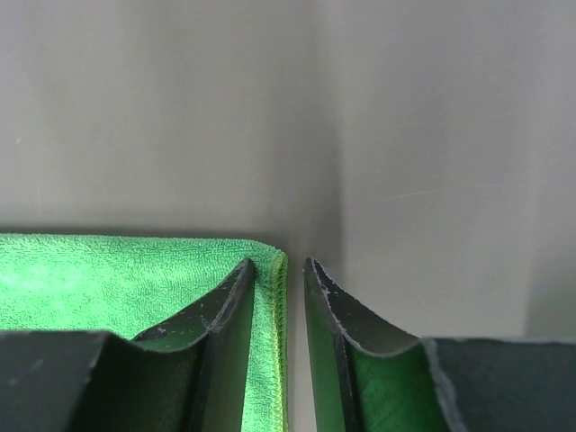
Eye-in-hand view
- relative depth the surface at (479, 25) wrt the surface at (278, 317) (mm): -28
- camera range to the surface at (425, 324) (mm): 151
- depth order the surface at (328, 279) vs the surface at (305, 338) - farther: surface at (305, 338)
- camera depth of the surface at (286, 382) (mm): 165
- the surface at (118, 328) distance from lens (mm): 164
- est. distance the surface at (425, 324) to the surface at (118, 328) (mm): 139
